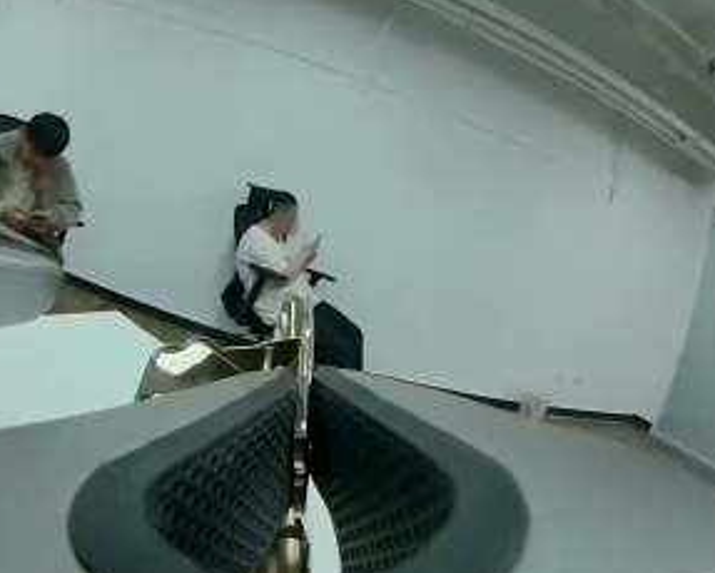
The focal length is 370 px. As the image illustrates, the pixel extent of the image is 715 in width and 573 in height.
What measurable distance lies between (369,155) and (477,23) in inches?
47.76

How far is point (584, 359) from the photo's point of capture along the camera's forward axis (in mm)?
3327

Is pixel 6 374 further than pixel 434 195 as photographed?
No

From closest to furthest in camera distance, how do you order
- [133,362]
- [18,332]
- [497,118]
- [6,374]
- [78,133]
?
[6,374]
[18,332]
[133,362]
[78,133]
[497,118]

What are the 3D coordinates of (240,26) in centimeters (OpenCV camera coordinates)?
(-80.3, -176.9, 209.1)

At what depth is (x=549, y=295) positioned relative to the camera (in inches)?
121.28

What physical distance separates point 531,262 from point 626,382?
1.85 m

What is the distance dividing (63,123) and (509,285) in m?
3.07

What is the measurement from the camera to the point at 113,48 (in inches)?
75.74

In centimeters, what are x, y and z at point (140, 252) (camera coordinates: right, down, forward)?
(-145.6, -16.8, 231.5)

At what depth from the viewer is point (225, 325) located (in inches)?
100.75

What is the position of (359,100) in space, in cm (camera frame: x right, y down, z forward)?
(3.7, -127.9, 240.3)

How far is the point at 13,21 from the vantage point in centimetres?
166.0

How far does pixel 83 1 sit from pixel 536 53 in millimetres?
3421

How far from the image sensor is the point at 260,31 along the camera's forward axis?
6.993ft

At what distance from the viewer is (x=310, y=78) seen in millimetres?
2290

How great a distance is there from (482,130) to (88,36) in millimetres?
3056

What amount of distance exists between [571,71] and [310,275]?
2.43 meters

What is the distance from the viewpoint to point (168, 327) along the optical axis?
242.2 cm

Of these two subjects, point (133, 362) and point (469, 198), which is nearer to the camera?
point (133, 362)

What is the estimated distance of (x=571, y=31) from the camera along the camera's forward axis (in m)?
2.46

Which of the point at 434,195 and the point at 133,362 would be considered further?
the point at 434,195

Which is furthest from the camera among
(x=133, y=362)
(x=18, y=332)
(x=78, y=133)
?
(x=78, y=133)
